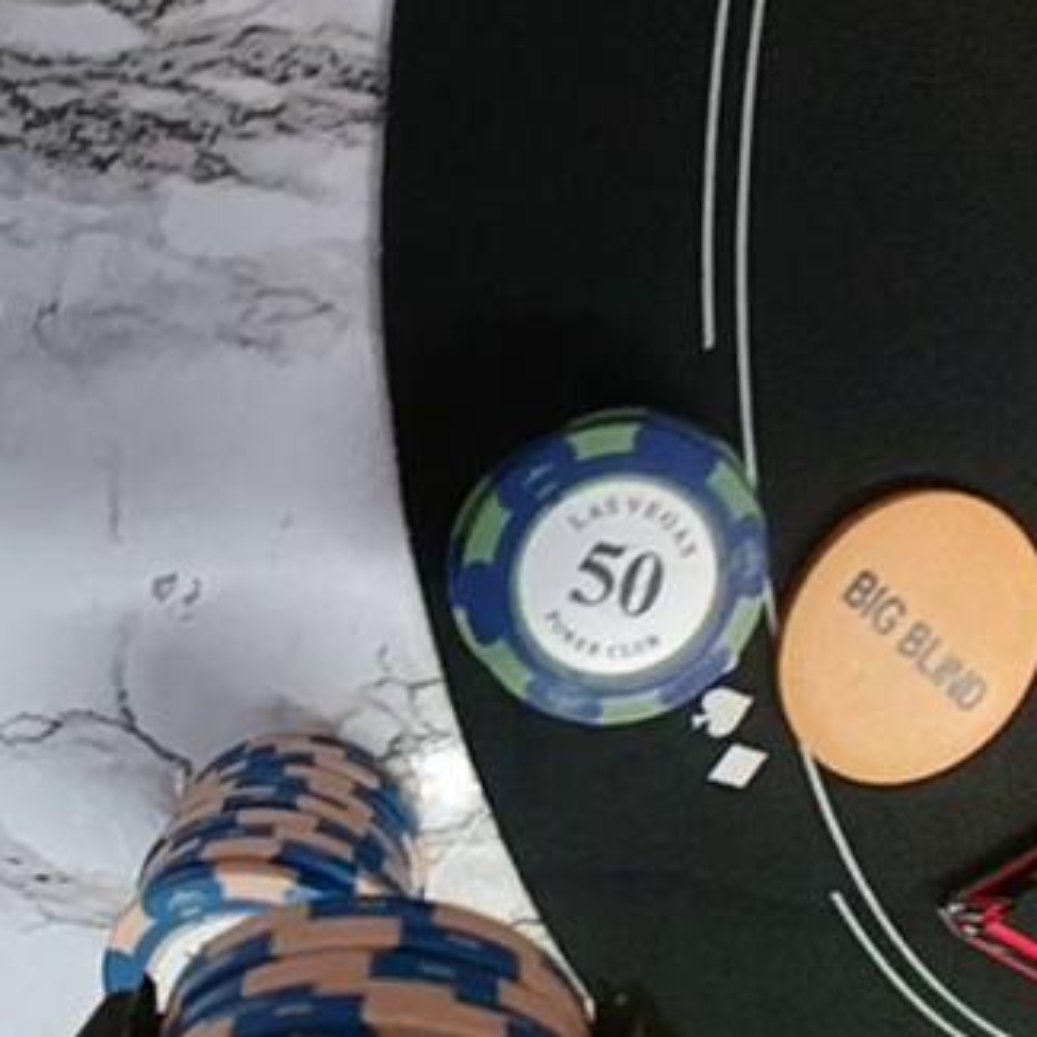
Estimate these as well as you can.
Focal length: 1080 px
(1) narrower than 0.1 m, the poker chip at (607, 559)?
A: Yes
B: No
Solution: A
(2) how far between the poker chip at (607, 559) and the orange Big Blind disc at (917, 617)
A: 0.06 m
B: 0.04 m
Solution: A
